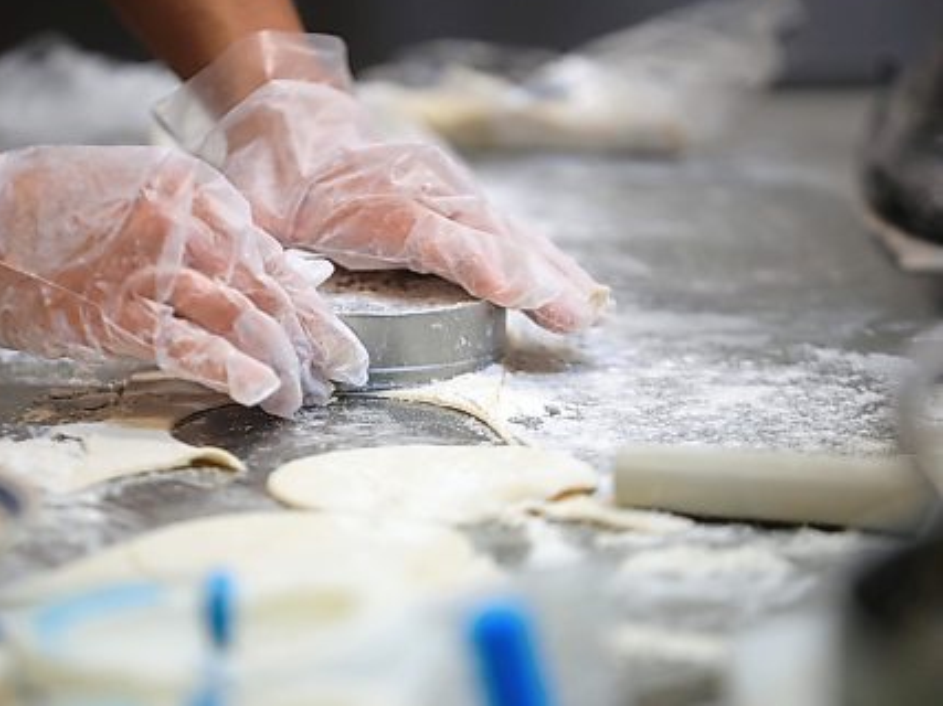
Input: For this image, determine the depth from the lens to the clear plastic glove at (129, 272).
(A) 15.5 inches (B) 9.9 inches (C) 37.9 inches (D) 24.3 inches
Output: (C)
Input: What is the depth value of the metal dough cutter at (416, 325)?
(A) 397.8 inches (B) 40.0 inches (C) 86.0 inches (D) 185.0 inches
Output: (B)
